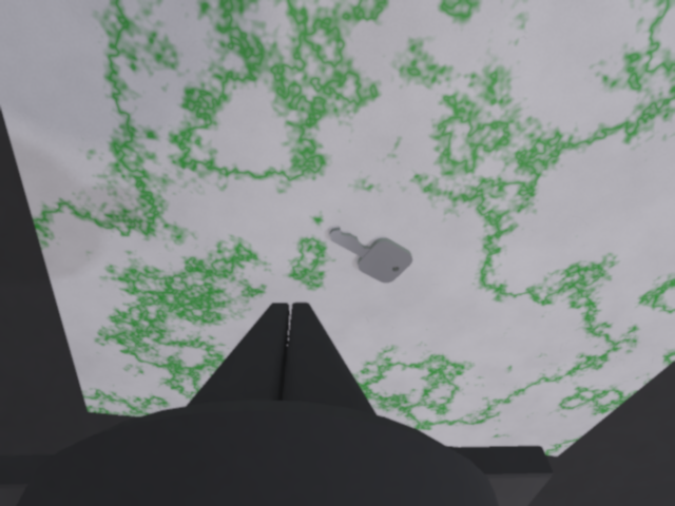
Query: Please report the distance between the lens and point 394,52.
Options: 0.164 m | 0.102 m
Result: 0.164 m
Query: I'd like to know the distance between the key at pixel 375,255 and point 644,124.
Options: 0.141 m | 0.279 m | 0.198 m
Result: 0.141 m
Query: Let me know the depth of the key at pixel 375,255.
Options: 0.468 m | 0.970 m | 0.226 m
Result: 0.226 m
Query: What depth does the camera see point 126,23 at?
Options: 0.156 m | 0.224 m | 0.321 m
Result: 0.156 m
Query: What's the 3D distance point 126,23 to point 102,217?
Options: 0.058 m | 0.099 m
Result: 0.099 m
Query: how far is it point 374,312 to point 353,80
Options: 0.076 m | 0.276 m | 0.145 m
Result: 0.145 m
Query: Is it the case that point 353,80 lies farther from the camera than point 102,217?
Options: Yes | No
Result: No
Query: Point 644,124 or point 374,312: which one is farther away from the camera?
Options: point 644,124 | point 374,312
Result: point 374,312
